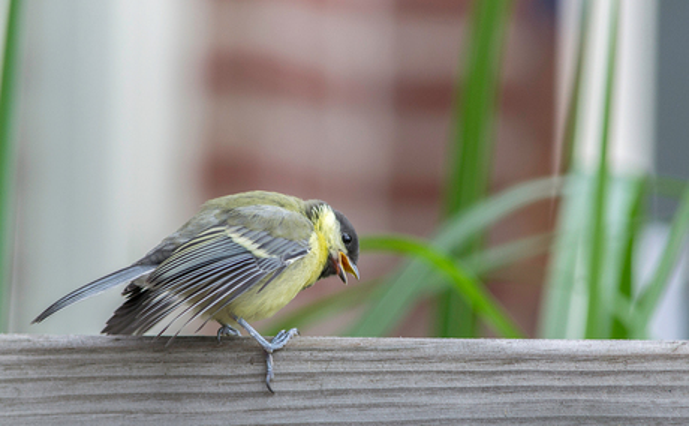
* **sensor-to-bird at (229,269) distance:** 0.368 m.
